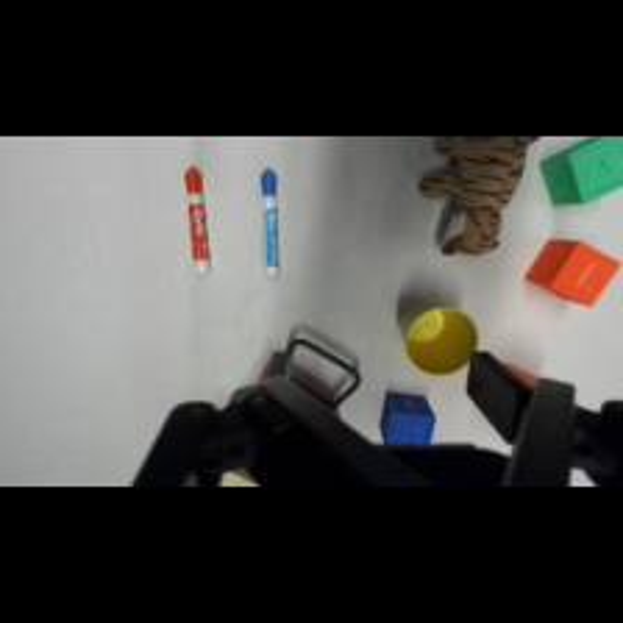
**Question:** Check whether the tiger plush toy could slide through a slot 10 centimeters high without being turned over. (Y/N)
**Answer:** Y

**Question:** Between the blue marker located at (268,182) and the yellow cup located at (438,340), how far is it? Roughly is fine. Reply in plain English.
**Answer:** From the yellow cup located at (438,340) to the blue marker located at (268,182) it is 29 centimeters.

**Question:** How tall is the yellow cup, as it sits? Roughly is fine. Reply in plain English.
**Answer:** As it sits, the yellow cup is 7 centimeters tall.

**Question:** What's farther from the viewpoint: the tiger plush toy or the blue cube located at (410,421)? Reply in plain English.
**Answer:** Ranking the tiger plush toy and the blue cube located at (410,421) by depth, the farther comes out as the blue cube.

